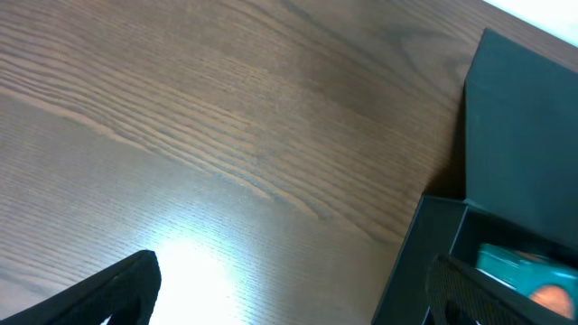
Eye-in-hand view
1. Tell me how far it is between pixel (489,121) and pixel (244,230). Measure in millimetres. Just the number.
336
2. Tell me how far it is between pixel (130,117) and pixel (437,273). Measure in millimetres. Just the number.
358
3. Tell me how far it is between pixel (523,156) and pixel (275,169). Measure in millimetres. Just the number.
304
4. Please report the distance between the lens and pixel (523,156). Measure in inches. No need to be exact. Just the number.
14
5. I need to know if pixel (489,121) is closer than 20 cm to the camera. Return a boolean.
false
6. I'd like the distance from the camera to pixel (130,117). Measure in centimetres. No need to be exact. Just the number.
34
